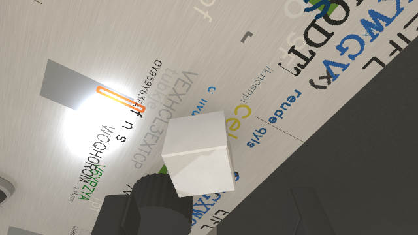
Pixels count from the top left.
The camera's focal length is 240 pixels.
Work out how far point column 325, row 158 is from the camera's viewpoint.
1120 mm, roughly.
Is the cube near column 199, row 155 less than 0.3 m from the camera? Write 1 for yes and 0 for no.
1
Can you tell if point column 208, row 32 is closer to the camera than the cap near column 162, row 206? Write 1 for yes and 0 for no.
1
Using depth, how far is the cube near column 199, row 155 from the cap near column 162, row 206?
Roughly 57 mm in a straight line.
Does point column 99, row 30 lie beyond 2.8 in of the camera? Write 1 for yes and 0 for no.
1
